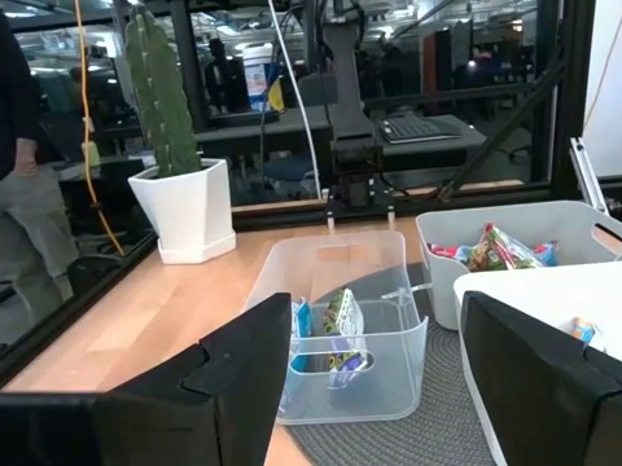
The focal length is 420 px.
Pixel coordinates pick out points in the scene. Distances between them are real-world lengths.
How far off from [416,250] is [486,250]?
17.9 centimetres

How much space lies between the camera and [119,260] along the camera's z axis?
646 millimetres

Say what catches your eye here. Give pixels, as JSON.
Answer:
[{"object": "clear tray", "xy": [345, 377]}, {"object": "grey tray", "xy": [445, 282]}]

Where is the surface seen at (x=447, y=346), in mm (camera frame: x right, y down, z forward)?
(126, 104, 376)

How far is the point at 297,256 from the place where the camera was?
0.486 m

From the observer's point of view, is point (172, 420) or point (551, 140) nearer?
point (172, 420)

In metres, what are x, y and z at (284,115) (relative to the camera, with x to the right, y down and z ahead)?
(-0.074, -0.334, 1.207)

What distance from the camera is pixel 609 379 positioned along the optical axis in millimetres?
59

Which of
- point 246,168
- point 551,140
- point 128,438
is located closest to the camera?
point 128,438

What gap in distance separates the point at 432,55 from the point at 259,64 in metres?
1.908

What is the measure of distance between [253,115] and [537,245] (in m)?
0.938

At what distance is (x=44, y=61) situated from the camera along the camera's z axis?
7.955ft

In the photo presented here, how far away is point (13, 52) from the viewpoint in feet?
3.999

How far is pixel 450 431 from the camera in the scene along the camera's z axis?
0.944 ft

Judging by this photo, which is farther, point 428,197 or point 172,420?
point 428,197

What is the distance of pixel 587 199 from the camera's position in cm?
61.8

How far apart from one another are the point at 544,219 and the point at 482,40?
2.650m

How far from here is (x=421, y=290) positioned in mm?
473
